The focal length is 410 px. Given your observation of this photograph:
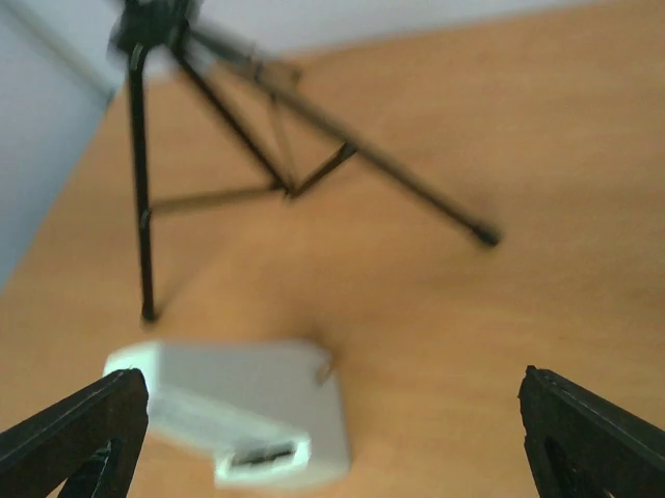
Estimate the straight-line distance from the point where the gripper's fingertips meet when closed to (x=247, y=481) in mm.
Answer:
254

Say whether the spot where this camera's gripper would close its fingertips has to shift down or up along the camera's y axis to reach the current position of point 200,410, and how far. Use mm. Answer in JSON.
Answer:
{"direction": "down", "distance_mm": 57}

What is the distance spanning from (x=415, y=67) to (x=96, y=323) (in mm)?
521

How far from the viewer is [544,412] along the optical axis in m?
0.083

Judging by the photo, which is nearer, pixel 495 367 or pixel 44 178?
pixel 495 367

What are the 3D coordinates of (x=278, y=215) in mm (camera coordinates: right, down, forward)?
(-60, -37, 487)

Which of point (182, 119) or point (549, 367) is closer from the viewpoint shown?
point (549, 367)

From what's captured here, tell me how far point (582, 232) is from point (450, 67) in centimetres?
25.9

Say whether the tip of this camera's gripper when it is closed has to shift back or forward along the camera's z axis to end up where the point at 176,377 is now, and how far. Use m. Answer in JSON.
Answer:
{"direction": "forward", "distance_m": 0.116}

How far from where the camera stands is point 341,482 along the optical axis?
331 millimetres

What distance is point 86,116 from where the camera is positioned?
0.804 meters

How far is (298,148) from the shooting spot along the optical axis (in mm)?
525

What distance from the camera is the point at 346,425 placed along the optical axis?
349 mm

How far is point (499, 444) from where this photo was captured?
0.991 feet

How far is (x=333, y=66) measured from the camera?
57.4 cm

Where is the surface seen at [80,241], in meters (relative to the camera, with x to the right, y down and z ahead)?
(-0.377, -0.007, 0.613)

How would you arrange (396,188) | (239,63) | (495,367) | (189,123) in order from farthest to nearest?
(189,123) > (396,188) > (495,367) > (239,63)

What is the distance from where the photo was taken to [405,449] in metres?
0.324

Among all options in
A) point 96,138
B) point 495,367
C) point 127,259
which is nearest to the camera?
point 495,367

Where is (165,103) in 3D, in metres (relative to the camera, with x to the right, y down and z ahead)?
(-0.282, -0.246, 0.699)

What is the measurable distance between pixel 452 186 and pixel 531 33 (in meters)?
0.220

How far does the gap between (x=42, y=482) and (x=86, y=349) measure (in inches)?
20.52

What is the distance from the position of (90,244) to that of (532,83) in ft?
2.029

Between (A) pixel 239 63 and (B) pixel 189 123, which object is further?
(B) pixel 189 123

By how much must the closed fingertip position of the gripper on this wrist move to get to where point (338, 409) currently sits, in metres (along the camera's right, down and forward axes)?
(0.007, 0.105, 0.252)

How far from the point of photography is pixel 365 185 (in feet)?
1.506

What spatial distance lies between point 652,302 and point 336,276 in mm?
264
